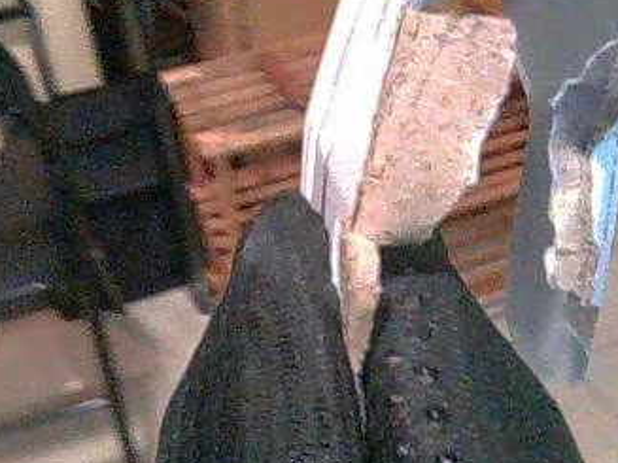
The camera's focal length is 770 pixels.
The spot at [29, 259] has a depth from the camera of 81.7 centimeters.
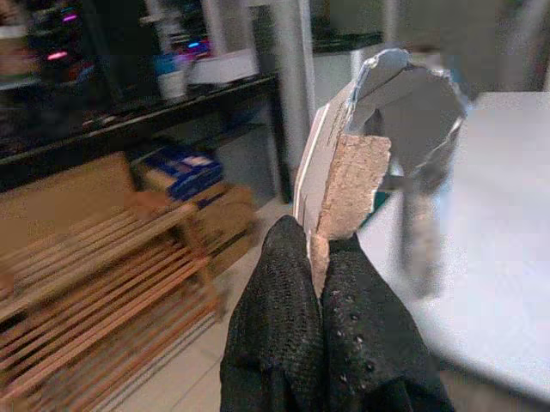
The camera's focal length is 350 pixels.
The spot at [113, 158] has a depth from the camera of 101.4 centimeters.
